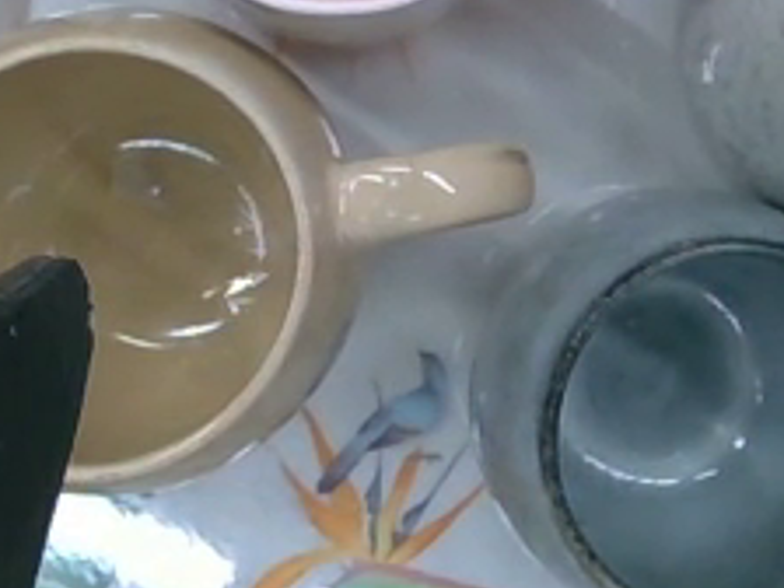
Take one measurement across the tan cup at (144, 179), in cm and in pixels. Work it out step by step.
Physical size ≈ 8.9 cm
Edges: (14, 35), (320, 376)
Size in pixels = √((320 − 14)² + (376 − 35)²) = 458 px
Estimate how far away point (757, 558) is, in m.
0.307
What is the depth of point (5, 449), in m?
0.126
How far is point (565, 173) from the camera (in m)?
0.357
